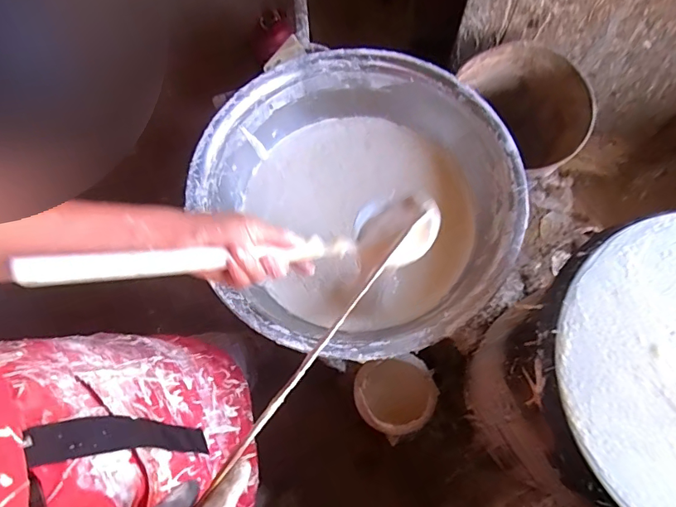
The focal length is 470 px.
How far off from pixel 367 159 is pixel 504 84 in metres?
0.545

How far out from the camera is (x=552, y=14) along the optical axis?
105.7cm

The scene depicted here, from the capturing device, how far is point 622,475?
0.467 m

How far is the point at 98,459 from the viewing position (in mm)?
378

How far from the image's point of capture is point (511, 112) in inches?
49.58

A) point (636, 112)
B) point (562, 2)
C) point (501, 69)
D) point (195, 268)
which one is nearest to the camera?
point (195, 268)

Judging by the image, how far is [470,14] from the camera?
42.74 inches

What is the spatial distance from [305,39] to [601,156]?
0.943m

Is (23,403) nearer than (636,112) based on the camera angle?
Yes

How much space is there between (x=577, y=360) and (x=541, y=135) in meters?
0.875

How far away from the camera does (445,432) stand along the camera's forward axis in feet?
3.901

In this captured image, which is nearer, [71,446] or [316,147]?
[71,446]

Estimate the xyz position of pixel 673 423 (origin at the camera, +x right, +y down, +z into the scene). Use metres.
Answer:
(0.340, 0.173, 0.478)

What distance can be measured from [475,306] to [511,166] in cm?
24.9

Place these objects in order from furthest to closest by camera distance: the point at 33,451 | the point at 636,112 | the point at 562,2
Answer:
1. the point at 636,112
2. the point at 562,2
3. the point at 33,451

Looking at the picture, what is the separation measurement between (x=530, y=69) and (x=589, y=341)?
0.847 metres

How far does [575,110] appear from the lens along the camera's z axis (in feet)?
3.527

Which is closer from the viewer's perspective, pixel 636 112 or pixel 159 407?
pixel 159 407

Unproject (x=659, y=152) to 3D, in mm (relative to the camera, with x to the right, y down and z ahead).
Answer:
(1041, -327, 1527)

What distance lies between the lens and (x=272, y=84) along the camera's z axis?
2.774 feet

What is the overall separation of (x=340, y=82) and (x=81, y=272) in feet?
2.147

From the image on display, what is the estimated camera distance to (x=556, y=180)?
142.4 cm

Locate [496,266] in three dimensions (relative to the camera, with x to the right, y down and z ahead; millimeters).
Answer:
(235, 19, 696)
